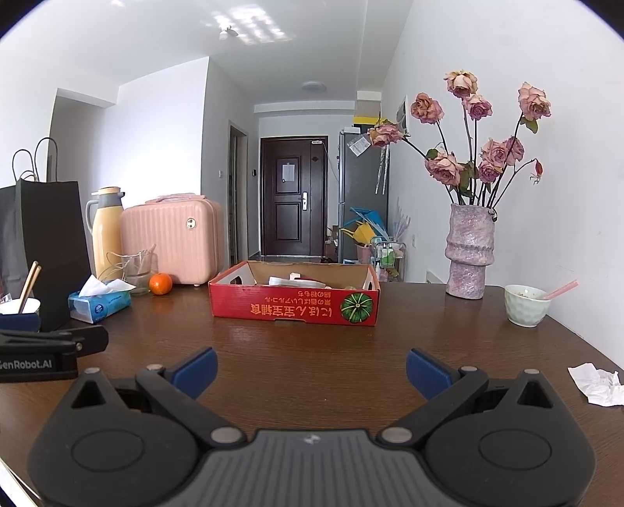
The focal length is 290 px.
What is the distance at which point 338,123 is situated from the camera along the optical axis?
438.0 centimetres

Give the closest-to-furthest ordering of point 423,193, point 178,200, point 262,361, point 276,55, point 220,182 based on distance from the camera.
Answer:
point 262,361 → point 178,200 → point 423,193 → point 276,55 → point 220,182

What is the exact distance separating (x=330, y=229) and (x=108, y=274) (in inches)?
164.75

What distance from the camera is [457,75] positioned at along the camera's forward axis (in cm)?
45.1

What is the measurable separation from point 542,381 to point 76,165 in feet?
14.86

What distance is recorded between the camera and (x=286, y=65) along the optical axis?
2763mm

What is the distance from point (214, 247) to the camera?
0.75 metres

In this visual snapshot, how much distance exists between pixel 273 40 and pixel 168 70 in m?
1.29

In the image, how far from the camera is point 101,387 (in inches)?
2.49

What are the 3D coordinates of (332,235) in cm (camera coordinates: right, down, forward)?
(30.2, -72.0, 448.5)

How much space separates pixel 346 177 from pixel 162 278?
277.2 centimetres

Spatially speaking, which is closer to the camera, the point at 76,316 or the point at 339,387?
the point at 339,387

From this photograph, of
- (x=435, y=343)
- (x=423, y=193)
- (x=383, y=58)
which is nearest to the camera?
(x=435, y=343)

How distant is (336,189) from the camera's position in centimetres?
470.3

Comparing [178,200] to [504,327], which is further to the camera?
[178,200]

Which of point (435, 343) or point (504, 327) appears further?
point (504, 327)

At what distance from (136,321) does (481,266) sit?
2.624ft

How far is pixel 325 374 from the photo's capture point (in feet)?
1.23

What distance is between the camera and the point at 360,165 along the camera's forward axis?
3.01m

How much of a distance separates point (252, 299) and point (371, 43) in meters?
2.82

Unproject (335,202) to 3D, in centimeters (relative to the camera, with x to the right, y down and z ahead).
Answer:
(36.6, -133.7, 476.7)

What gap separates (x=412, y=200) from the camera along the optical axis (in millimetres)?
2050

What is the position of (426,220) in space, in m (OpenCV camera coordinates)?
(0.708, -0.380, 1.694)
